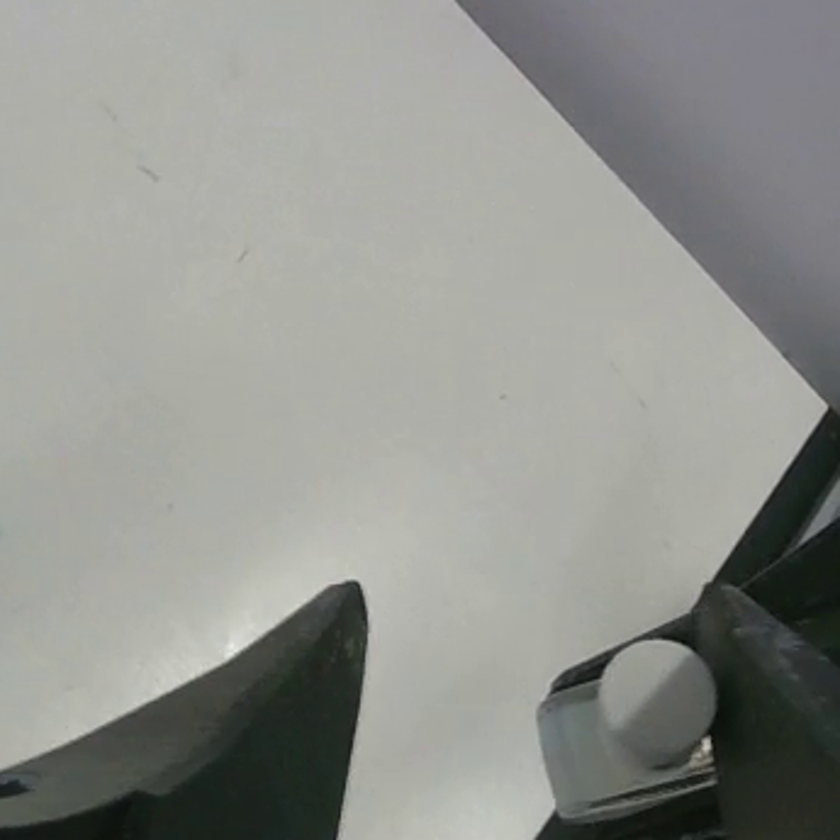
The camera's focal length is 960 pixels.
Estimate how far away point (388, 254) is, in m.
0.593
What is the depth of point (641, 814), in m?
0.161
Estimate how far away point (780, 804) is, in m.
0.098
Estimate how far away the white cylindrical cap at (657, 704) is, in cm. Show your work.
True span ≈ 1.9 cm
Edge pixels: (657, 641), (657, 768)
Apparent span = 768 − 641 = 127 px
Depth = focal length × true span ÷ apparent span = 960 × 1.9 ÷ 127 = 14.4 cm
